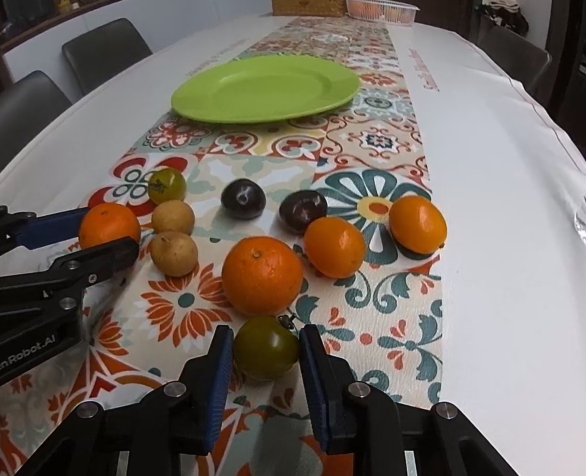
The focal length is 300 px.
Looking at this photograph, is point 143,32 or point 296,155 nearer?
point 296,155

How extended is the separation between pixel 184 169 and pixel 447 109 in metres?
0.310

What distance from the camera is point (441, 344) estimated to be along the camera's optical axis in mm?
135

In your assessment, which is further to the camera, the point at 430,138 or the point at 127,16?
the point at 127,16

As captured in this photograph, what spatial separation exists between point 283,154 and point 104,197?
16.2 cm

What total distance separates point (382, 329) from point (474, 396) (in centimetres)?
6.4

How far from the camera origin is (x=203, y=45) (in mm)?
583

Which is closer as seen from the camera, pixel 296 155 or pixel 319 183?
pixel 319 183

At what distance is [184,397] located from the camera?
0.224 ft

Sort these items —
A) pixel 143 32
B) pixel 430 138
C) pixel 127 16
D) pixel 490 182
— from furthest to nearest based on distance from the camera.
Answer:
pixel 143 32 > pixel 127 16 > pixel 430 138 > pixel 490 182

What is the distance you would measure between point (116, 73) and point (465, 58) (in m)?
1.135

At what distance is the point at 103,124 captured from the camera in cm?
33.1

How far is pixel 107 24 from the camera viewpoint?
0.776m

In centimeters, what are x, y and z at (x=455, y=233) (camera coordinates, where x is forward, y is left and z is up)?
(18.2, -11.2, 0.4)

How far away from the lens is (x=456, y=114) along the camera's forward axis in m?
0.302

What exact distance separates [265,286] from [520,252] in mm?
184

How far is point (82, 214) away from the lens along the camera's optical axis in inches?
5.96

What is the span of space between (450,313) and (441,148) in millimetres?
171

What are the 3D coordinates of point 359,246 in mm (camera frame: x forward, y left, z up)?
(149, -34, -4)

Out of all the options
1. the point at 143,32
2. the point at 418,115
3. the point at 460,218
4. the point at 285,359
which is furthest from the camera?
the point at 143,32

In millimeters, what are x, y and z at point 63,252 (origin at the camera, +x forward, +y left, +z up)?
(184, 179, -9)

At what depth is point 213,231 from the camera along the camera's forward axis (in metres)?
0.189

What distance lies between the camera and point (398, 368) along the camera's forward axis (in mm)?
128
